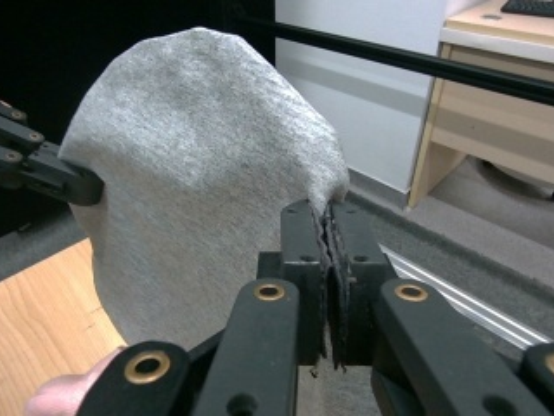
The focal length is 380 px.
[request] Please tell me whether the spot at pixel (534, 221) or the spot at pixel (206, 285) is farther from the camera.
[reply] The spot at pixel (534, 221).
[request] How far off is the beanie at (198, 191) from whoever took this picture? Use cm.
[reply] 17.9 centimetres.
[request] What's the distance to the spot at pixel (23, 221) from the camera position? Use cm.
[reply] 148.3 centimetres.
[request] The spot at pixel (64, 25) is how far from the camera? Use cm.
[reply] 116.6 centimetres.
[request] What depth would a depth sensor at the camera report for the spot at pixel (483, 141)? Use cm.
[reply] 124.0 centimetres.
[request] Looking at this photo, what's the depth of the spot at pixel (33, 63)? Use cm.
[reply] 115.5 centimetres.
